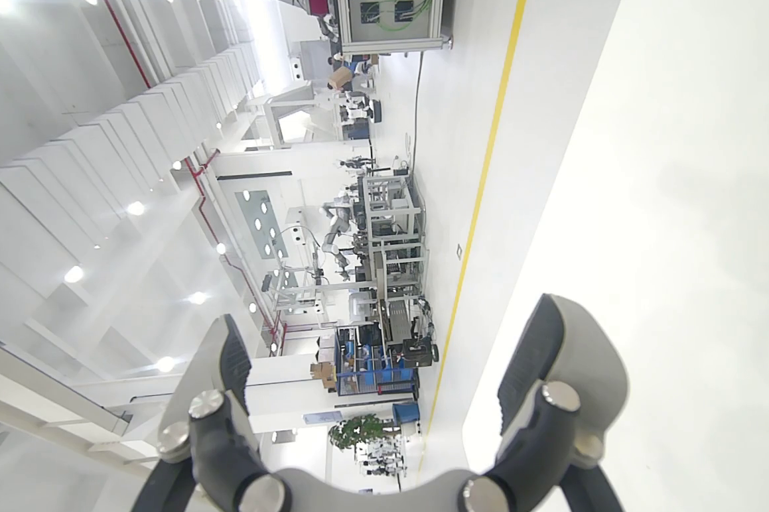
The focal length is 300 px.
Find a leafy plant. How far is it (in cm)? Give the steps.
Pixel: (364, 428)
Opposite edges: (329, 440), (382, 422)
Span in the image = sqrt((382 - 329)^2 + (440 - 422)^2) = 56 px
Physical span: about 113.2 cm
Depth = focal length * physical span / span in the image = 300 * 113.2 / 56 = 606.4 cm
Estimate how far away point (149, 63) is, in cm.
382.5
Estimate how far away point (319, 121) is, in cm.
555.1
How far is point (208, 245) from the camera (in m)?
5.724
